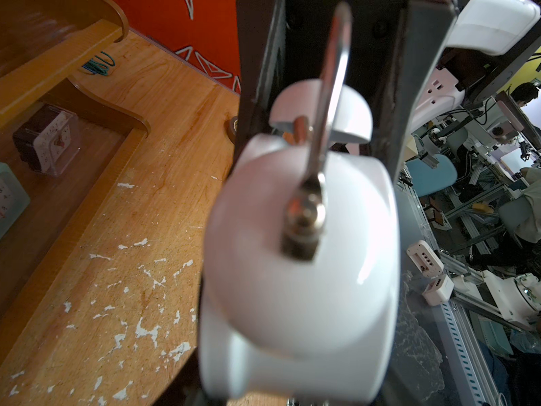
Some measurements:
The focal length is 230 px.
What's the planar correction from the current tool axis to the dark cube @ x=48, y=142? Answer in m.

0.259 metres to the left / 0.026 metres up

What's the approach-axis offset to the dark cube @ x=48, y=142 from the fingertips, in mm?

Roughly 183 millimetres

